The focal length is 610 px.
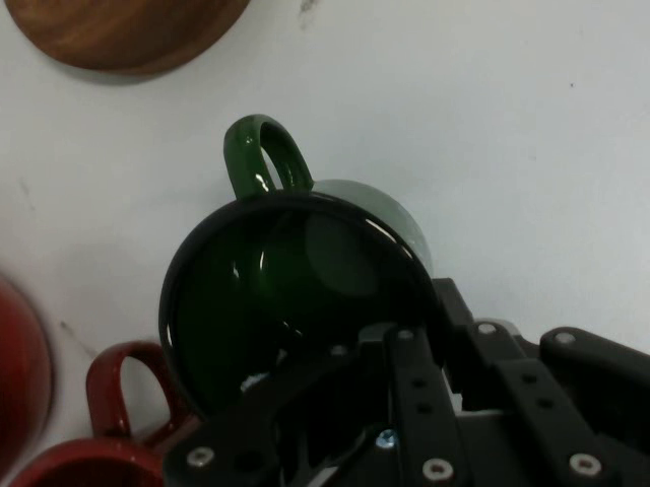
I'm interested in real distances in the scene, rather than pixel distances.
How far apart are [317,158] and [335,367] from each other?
14.9cm

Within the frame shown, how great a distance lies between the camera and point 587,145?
24.5 cm

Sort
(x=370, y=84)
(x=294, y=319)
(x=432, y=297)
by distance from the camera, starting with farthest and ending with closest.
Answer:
(x=370, y=84) → (x=294, y=319) → (x=432, y=297)

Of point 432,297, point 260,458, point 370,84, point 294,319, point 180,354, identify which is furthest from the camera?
point 370,84

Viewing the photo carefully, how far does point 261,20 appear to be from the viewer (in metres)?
0.282

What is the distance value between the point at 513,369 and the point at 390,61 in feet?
0.581

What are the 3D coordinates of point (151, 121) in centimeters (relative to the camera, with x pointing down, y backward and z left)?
(-5.8, -29.5, 8.3)

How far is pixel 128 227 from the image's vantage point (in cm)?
29.7

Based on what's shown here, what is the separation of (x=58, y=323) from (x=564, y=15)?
26.8cm

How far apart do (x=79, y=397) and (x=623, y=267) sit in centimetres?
25.1

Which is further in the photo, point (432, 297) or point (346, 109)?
point (346, 109)

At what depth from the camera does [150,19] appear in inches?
10.89

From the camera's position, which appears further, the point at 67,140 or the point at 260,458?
the point at 67,140

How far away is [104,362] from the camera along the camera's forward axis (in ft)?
0.759

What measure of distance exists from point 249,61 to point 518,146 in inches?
4.95

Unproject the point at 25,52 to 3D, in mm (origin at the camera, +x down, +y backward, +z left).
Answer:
(-97, -314, 152)

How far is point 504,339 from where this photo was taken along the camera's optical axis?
147 millimetres

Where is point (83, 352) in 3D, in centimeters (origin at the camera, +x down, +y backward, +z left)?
(5.4, -30.1, 11.8)

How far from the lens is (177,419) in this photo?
0.870ft

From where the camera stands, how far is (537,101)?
0.821 feet

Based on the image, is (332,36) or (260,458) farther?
(332,36)

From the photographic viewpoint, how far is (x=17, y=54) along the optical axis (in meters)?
0.315
